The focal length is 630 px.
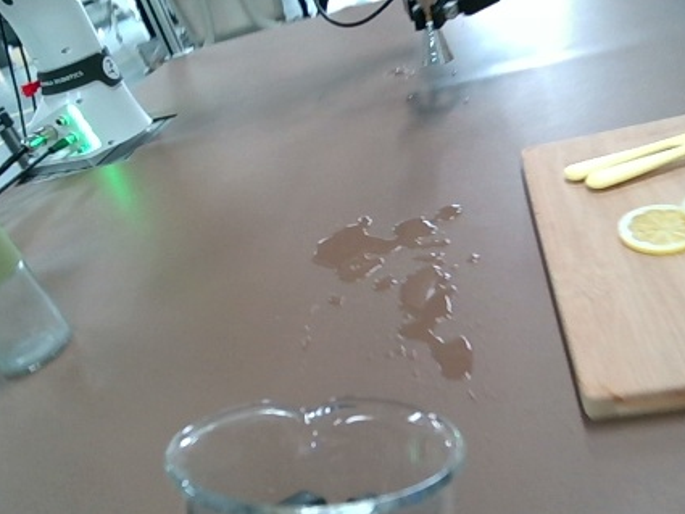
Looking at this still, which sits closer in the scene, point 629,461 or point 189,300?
point 629,461

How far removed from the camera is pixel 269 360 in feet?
1.536

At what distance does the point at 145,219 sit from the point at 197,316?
273 mm

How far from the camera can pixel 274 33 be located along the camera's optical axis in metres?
1.568

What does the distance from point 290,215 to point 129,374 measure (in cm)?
23.9

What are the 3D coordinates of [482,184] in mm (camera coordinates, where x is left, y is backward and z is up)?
(-135, -596, 70)

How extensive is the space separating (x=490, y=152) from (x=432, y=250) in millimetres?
178

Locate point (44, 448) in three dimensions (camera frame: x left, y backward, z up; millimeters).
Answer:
(217, -464, -140)

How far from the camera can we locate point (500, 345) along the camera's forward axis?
1.324 ft

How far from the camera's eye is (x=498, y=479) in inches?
12.59

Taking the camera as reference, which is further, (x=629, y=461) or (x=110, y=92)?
(x=110, y=92)

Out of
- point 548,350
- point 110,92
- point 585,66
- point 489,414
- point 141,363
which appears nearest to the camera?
point 489,414

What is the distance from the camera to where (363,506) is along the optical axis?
95 mm

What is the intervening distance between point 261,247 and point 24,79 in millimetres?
658

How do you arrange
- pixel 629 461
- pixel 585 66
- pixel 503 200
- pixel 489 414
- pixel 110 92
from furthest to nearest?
pixel 110 92 > pixel 585 66 > pixel 503 200 > pixel 489 414 > pixel 629 461

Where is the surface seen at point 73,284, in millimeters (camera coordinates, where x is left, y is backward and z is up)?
(287, -686, -30)

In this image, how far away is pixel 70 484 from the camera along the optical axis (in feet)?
1.389

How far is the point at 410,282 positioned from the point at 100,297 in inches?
13.08

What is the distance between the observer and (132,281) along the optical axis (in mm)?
650

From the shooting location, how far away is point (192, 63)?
1.554 meters

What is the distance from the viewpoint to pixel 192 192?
2.671 feet

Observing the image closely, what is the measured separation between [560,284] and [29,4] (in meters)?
0.888

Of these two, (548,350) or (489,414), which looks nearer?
(489,414)
